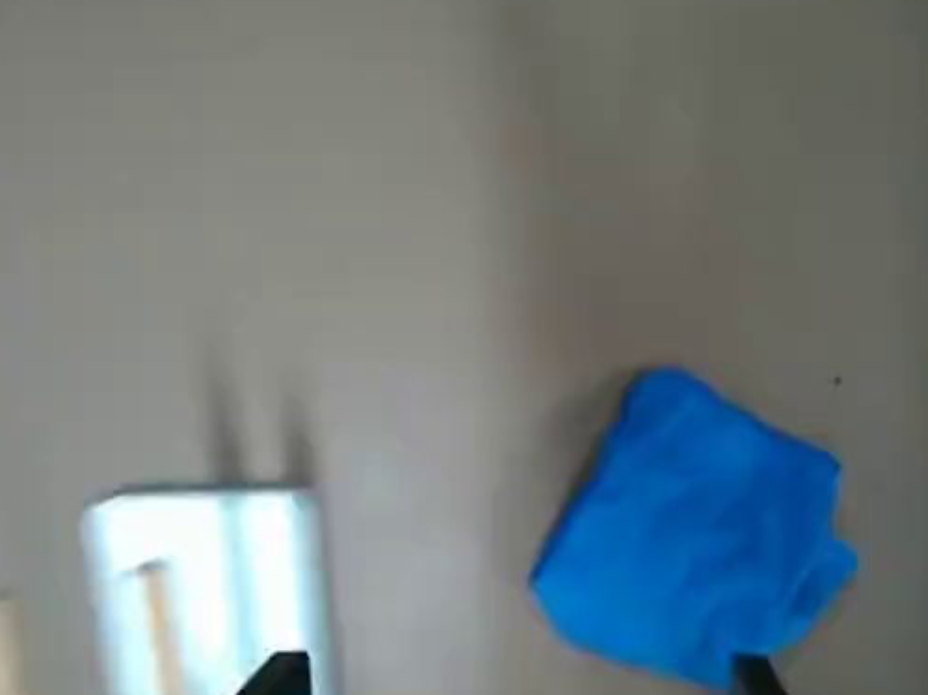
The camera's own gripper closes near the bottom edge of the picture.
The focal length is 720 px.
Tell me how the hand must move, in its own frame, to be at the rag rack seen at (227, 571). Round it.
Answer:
left by 0.16 m, down by 0.04 m, forward by 0.18 m
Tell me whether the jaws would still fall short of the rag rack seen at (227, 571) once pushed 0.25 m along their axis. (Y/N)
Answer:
N
